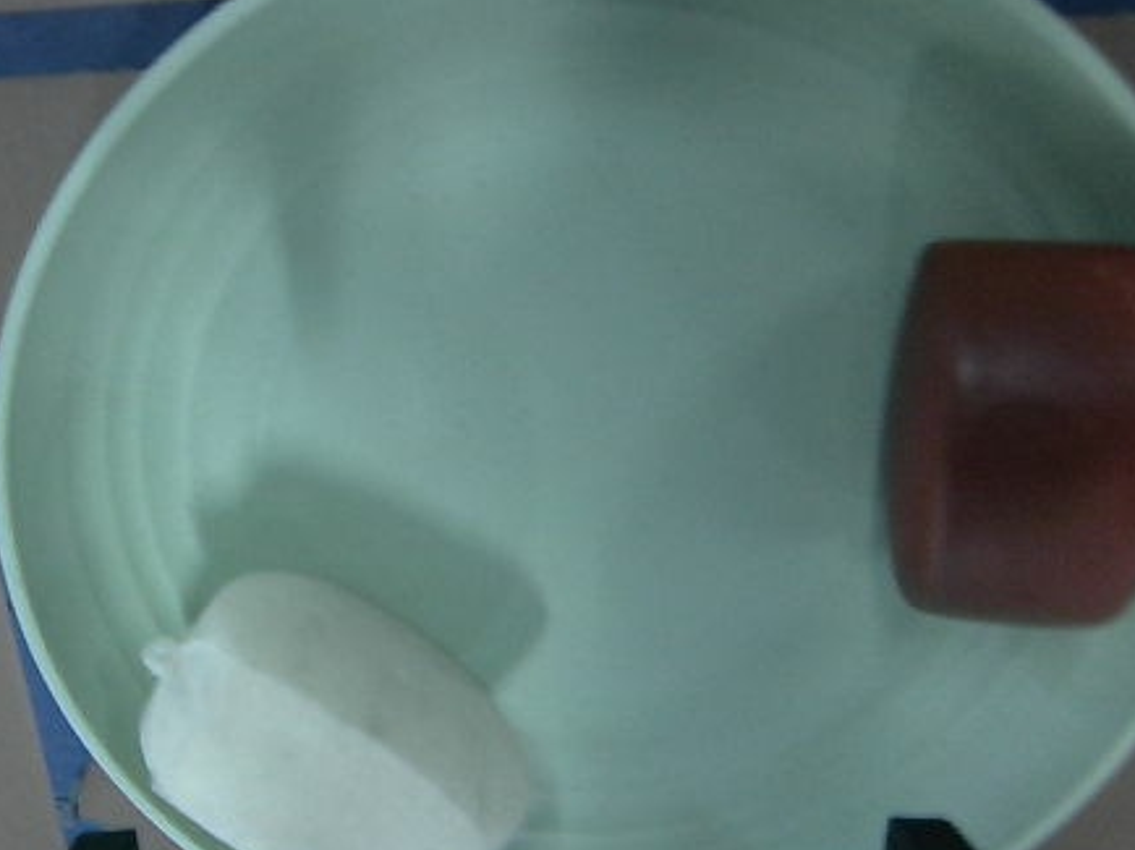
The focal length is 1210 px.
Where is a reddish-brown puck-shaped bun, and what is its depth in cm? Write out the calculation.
Location: (1034, 435)
Edges: (1033, 244), (1033, 623)
Size in the image = 623 - 244 = 379 px
Physical size: about 5.7 cm
Depth = focal length * physical size / size in the image = 1210 * 5.7 / 379 = 18.2 cm
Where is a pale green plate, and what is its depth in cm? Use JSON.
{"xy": [610, 105], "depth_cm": 18.6}
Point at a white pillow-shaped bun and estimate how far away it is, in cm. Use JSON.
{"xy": [336, 751], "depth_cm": 19.1}
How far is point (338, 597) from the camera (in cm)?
21.6
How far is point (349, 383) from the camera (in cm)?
20.8
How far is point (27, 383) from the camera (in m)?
0.188
